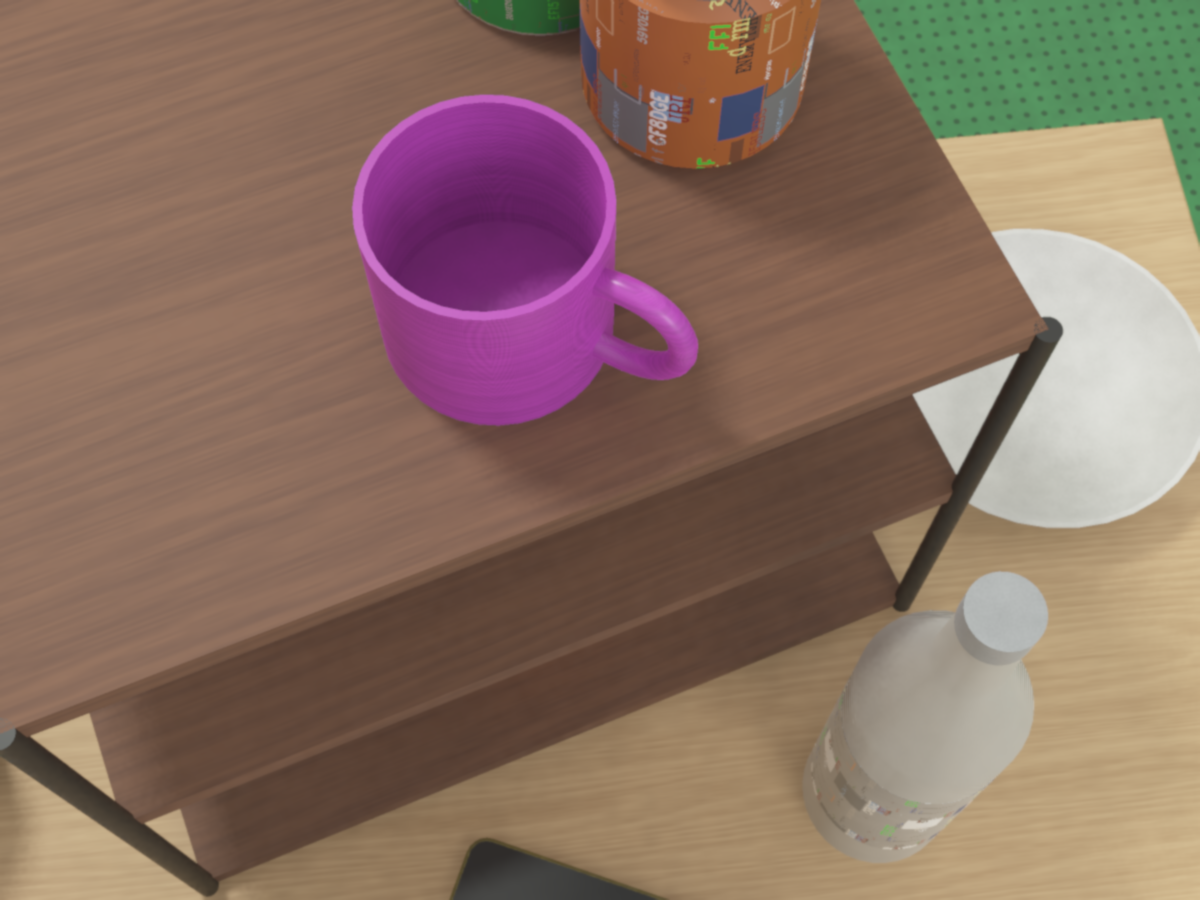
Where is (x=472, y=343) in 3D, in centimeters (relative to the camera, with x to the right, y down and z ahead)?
(-4.1, -3.5, 53.2)

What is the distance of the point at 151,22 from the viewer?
26.06 inches

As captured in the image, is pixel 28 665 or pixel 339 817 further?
pixel 339 817

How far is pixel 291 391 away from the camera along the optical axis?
596 mm

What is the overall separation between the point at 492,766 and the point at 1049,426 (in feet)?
1.214

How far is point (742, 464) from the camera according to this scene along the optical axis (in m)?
0.752

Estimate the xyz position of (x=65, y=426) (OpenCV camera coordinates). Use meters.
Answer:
(-0.192, -0.008, 0.590)

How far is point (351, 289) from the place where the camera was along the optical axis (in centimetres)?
61.3

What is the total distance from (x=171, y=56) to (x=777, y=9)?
0.831 ft

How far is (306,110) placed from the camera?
0.645 meters

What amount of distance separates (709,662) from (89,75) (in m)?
0.431

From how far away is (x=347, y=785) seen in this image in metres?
0.847

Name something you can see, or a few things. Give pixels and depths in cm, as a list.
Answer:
- bottle (926, 721): 65.3 cm

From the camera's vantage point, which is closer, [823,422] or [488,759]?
[823,422]

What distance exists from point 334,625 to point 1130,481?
0.457 metres

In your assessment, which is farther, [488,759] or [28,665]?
[488,759]

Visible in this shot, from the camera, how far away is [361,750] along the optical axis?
854 millimetres

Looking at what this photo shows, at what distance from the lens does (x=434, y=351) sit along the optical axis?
1.789 ft
